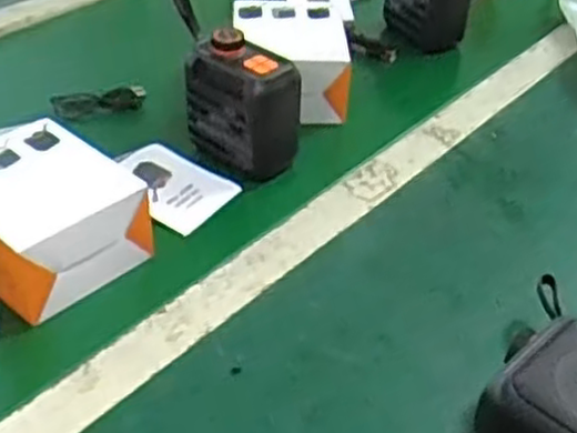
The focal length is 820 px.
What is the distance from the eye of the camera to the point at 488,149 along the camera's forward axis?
676 mm

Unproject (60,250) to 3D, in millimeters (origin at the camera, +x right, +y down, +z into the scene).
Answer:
(-141, 21, 514)

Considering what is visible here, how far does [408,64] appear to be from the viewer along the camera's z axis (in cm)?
84.0

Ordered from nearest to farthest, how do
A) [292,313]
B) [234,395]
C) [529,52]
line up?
[234,395], [292,313], [529,52]

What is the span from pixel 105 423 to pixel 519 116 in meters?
0.45

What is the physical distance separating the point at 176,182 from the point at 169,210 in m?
0.03

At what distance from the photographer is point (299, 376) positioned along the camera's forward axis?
488 mm

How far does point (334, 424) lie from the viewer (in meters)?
0.46

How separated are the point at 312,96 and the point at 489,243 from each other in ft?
0.66

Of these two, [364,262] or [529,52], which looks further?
[529,52]

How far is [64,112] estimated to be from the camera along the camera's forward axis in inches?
27.94

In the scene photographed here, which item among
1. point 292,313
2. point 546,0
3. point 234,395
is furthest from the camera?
point 546,0

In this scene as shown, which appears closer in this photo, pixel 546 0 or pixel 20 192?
pixel 20 192

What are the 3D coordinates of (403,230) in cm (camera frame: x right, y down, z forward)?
(8.4, 1.0, 59.8)

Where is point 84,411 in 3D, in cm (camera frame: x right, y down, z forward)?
(-11.2, 10.8, 45.8)

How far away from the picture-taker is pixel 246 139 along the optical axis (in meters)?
0.62

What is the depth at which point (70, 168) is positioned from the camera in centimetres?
55.2

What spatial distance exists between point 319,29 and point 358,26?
0.589ft

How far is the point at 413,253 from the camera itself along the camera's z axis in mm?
580

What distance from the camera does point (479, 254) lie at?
1.915 feet

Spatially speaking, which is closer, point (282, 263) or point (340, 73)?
point (282, 263)

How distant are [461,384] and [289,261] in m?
0.15

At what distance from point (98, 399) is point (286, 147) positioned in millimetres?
258
